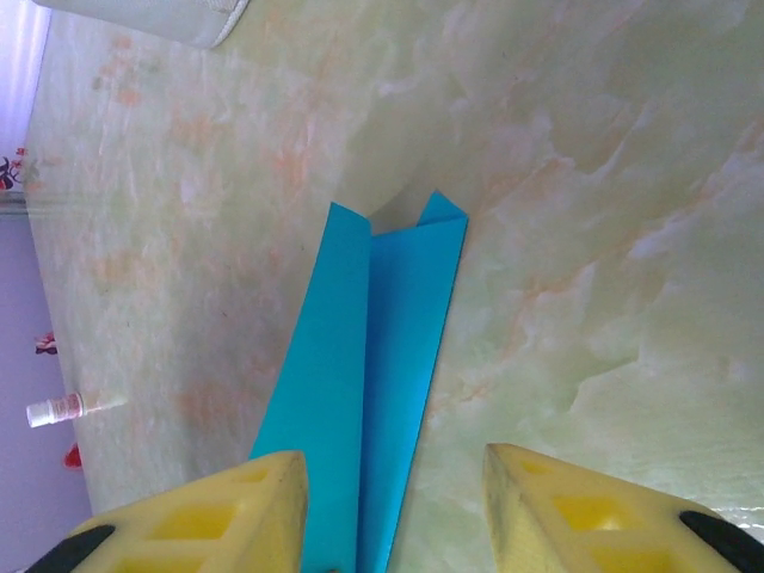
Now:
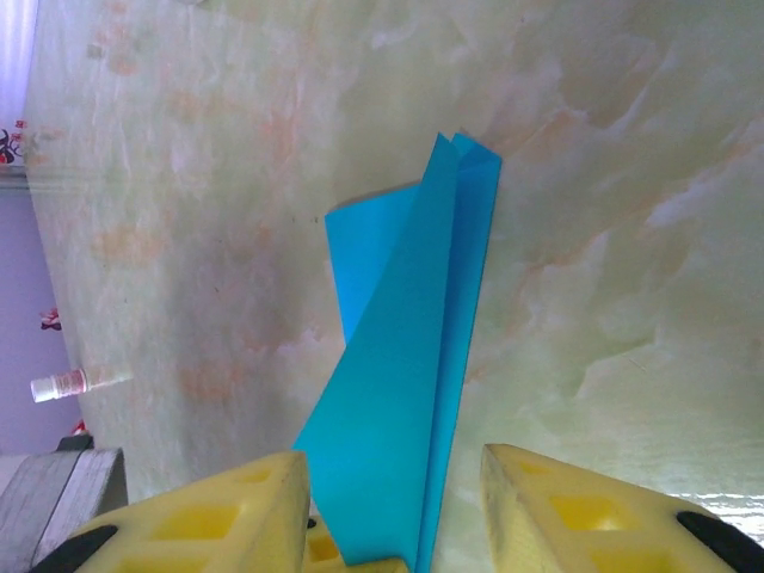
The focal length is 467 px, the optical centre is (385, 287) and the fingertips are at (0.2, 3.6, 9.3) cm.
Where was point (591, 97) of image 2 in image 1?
[577, 147]
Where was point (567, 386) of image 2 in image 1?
[562, 401]
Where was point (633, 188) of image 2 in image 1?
[615, 225]
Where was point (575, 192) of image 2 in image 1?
[565, 229]
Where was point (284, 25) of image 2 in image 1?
[296, 71]
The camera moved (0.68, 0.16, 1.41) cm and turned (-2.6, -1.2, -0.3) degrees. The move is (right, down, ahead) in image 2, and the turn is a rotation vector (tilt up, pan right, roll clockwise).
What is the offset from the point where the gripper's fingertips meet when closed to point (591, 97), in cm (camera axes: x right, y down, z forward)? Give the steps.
Match in image 1: (577, 147)
Lens distortion: small
Corrected for the turn = (577, 147) rotated by (2.6, 1.2, 0.3) degrees = (592, 123)
Parallax in y = 123 - 97 = 26 px
Pixels from centre = 123 - 287 = -164 px
Depth = (focal length * move down - pixels from centre * move ahead) / parallax = (467 * 0.16 - (-164) * 1.41) / 26 = (74.72 - (-231.24)) / 26 = 305.96 / 26 = 11.8 cm
Right of the camera = (x - centre x) * depth / focal length = (591 - 385) * 11.8 / 467 = 5.2 cm
Down from the camera = (y - centre y) * depth / focal length = (97 - 287) * 11.8 / 467 = -4.8 cm
From the fingertips = (right, down, depth) - fingertips = (5.2, -4.8, 11.8) - (0.2, 3.6, 9.3) = (5.0, -8.4, 2.5) cm
Between the fingers? no
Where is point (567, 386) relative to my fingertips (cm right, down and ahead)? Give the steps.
Match in image 1: (562, 401)
Lens distortion: small
Corrected for the turn = (562, 401) rotated by (2.6, 1.2, 0.3) degrees = (571, 381)
Parallax in y = 381 - 386 = -5 px, too small to triangulate
Estimated depth ≈ 12.9 cm
Right of the camera = (x - centre x) * depth / focal length = (567 - 385) * 12.9 / 467 = 5.0 cm
Down from the camera = (y - centre y) * depth / focal length = (386 - 287) * 12.9 / 467 = 2.7 cm
From the fingertips = (right, down, depth) - fingertips = (5.0, 2.7, 12.9) - (0.2, 3.6, 9.3) = (4.8, -0.9, 3.6) cm
Between the fingers? no
